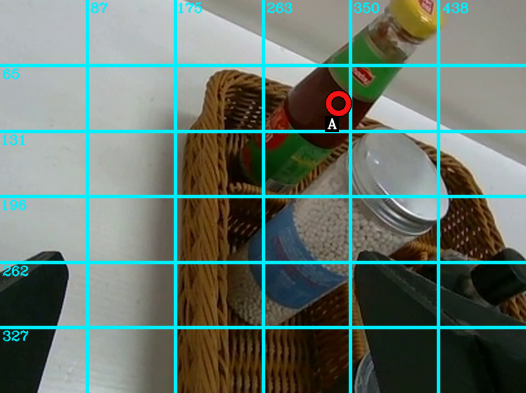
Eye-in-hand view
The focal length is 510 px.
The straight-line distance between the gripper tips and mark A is 21.2 cm.
